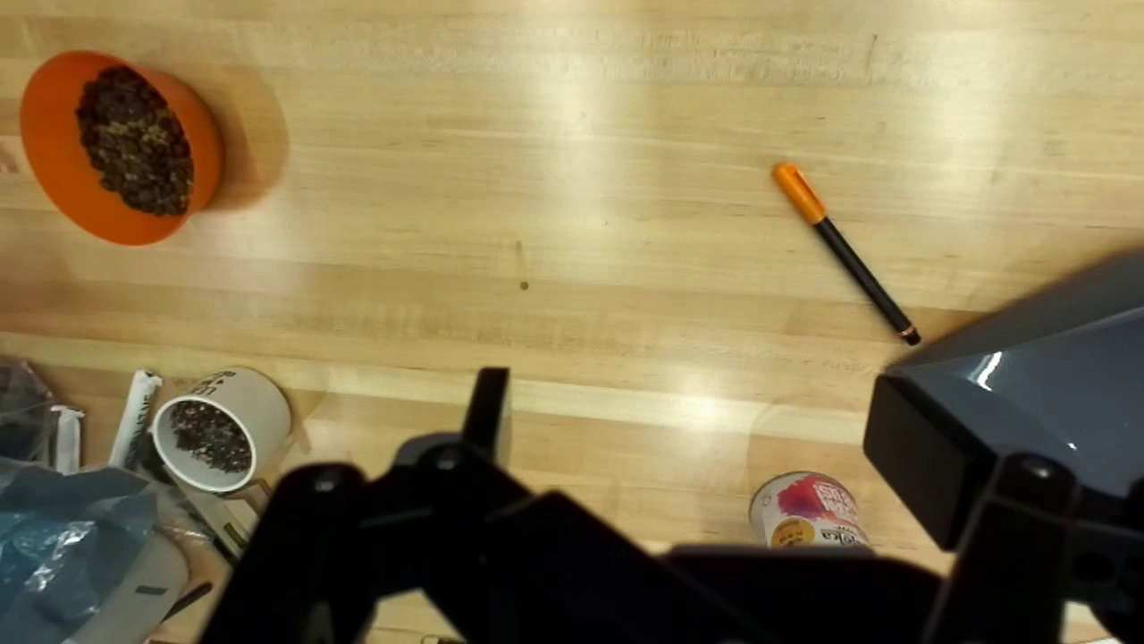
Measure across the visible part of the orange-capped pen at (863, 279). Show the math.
Physical size ≈ 14.6 cm
Endpoints: (778, 165), (913, 346)
Apparent size = √((913 − 778)² + (346 − 165)²) = 226 px
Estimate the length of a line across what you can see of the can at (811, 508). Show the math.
Physical size ≈ 7.4 cm
Endpoints: (748, 510), (856, 508)
Apparent size = √((856 − 748)² + (510 − 508)²) = 108 px
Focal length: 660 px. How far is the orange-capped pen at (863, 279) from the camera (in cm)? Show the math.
Depth = focal length × physical size ÷ apparent size = 660 × 14.6 ÷ 226 = 42.6 cm
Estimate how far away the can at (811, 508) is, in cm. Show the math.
Depth = focal length × physical size ÷ apparent size = 660 × 7.4 ÷ 108 = 45.2 cm
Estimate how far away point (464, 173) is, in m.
0.425
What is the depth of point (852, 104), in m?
0.377
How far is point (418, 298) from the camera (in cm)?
46.4
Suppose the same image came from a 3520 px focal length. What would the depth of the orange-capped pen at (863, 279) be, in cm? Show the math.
Depth = focal length × physical size ÷ apparent size = 3520 × 14.6 ÷ 226 = 227.4 cm
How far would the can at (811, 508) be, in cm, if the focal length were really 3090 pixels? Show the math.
Depth = focal length × physical size ÷ apparent size = 3090 × 7.4 ÷ 108 = 211.7 cm
